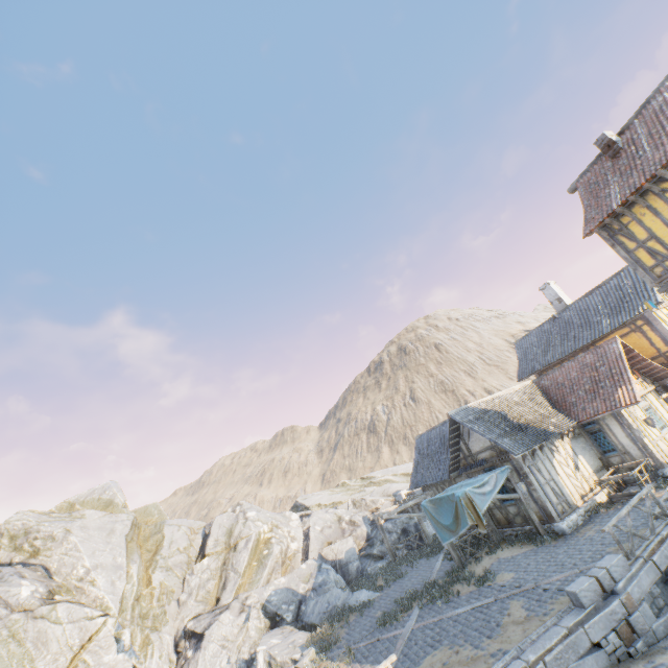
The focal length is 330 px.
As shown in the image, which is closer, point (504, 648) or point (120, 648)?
point (504, 648)

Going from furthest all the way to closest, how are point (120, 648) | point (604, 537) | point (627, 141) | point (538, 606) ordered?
1. point (120, 648)
2. point (627, 141)
3. point (604, 537)
4. point (538, 606)

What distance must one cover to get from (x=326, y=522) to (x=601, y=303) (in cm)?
2506

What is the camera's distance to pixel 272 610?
1814 centimetres

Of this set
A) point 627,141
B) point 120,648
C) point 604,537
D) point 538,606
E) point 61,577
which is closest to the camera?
point 538,606

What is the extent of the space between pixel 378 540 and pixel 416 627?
12.4 meters

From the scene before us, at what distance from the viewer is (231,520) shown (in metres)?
25.0

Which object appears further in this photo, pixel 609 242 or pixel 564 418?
pixel 564 418

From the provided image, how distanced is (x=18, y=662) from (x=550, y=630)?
21306mm

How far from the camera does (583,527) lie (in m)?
13.8

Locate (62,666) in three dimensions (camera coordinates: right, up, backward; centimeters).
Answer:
(-1227, -1500, -1507)

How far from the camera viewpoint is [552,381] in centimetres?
2022

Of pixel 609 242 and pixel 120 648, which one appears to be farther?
pixel 120 648

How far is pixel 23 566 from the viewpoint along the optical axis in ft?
61.6

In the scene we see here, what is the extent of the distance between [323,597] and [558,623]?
13.1 m

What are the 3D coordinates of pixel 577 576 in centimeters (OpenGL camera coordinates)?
(764, -761, -1048)

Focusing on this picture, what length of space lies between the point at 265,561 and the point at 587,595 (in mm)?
18465

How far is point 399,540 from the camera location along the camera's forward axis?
76.8 ft

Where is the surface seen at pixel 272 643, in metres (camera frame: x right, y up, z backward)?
(-2.67, -13.51, -14.58)

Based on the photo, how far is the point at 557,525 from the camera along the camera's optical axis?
46.5 ft

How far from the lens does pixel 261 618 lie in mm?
17969

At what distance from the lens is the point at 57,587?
18.0 meters

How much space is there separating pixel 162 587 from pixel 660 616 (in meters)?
23.8
